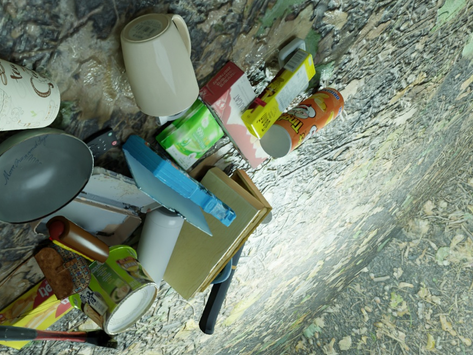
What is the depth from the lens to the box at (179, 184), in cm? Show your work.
Opposite edges: (122, 145), (227, 226)
Real size parallel to the image plane ≈ 21.7 cm
Size in the image = √((227 - 122)² + (226 - 145)²) = 133 px
Focal length ≈ 490 px
Distance from the camera = focal length · real size / size in the image = 490 · 21.7 / 133 = 79.9 cm
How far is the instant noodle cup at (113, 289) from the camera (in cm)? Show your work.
Opposite edges: (135, 251), (84, 313)
Real size parallel to the image plane ≈ 14.1 cm
Size in the image = √((135 - 84)² + (313 - 251)²) = 80 px
Distance from the camera = focal length · real size / size in the image = 490 · 14.1 / 80 = 86.4 cm
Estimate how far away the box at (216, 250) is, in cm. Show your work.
Opposite edges: (249, 177), (164, 280)
Real size parallel to the image plane ≈ 26.9 cm
Size in the image = √((249 - 164)² + (280 - 177)²) = 134 px
Distance from the camera = focal length · real size / size in the image = 490 · 26.9 / 134 = 98.4 cm
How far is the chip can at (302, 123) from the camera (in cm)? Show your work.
Opposite edges: (263, 150), (339, 92)
Real size parallel to the image plane ≈ 17.6 cm
Size in the image = √((339 - 263)² + (150 - 92)²) = 96 px
Distance from the camera = focal length · real size / size in the image = 490 · 17.6 / 96 = 89.8 cm
